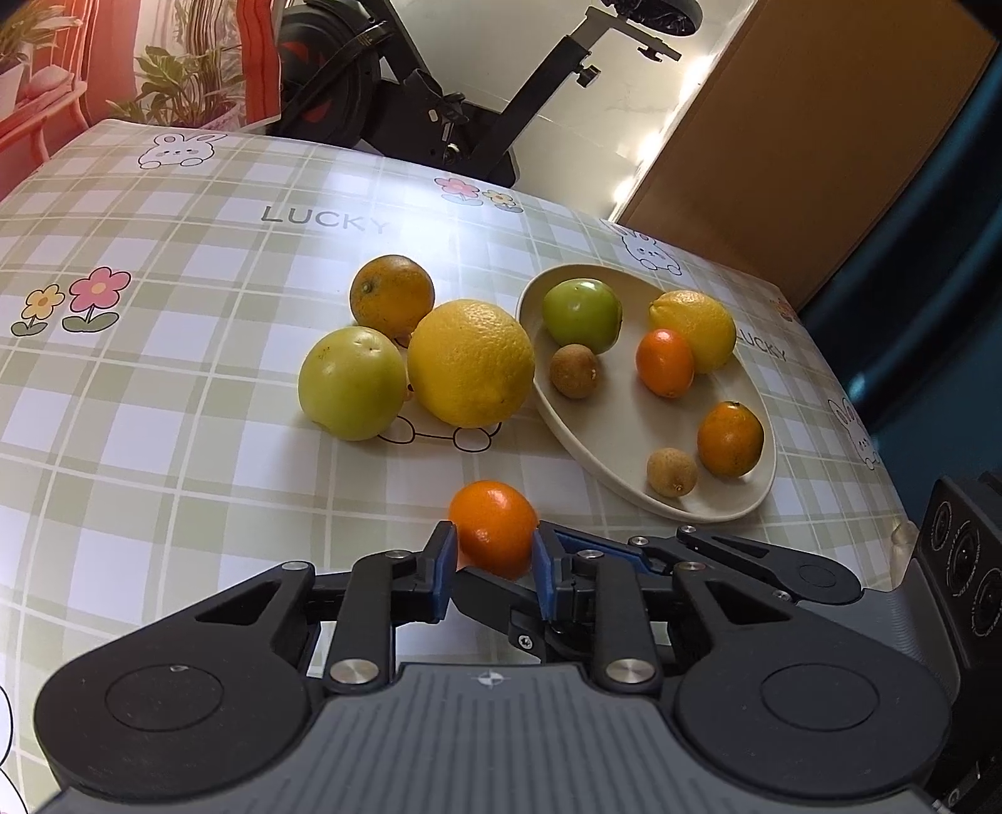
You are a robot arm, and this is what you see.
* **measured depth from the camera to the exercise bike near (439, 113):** 67.8 centimetres
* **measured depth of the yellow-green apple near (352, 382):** 16.5 centimetres
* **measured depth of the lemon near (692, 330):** 27.5 centimetres
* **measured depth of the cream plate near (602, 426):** 24.4 centimetres
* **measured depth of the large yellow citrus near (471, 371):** 18.0 centimetres
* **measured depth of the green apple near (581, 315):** 24.5 centimetres
